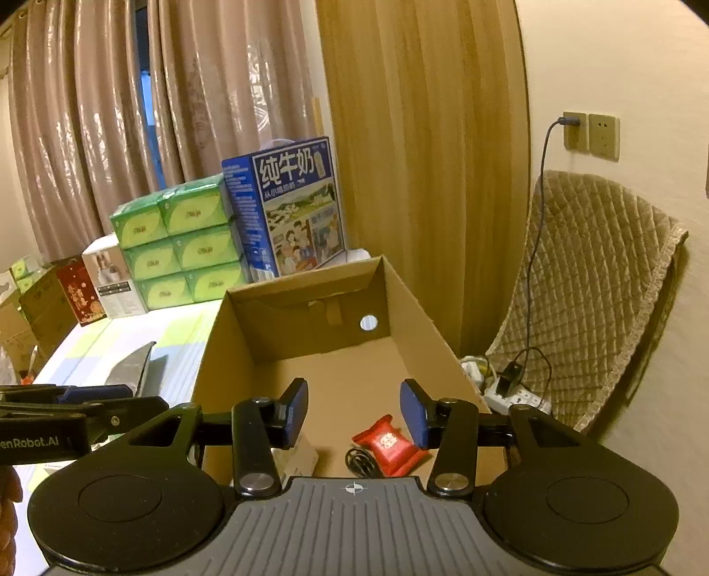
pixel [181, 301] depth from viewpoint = 66.6 cm
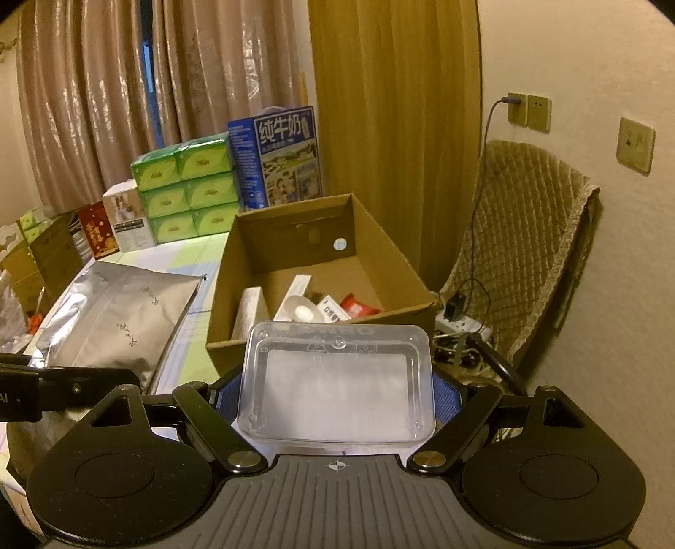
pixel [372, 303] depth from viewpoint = 50.0 cm
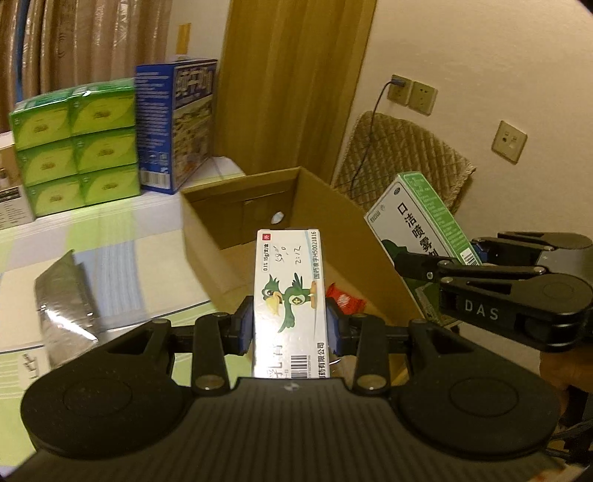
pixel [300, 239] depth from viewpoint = 16.4 cm
